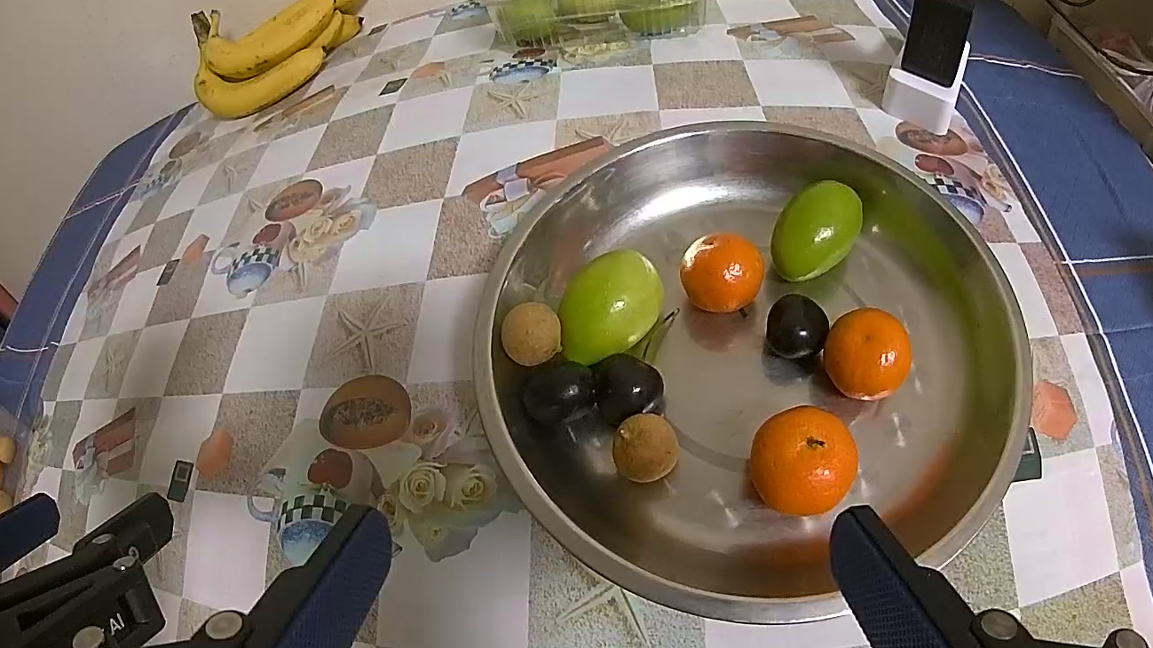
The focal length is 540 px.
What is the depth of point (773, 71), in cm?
33.2
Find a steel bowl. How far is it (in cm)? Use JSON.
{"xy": [690, 542], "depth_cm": 19.2}
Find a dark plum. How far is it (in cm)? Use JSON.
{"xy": [631, 385], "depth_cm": 21.1}
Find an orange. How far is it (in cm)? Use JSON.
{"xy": [803, 462], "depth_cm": 17.2}
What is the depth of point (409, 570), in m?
0.20
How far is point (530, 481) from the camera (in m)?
0.18
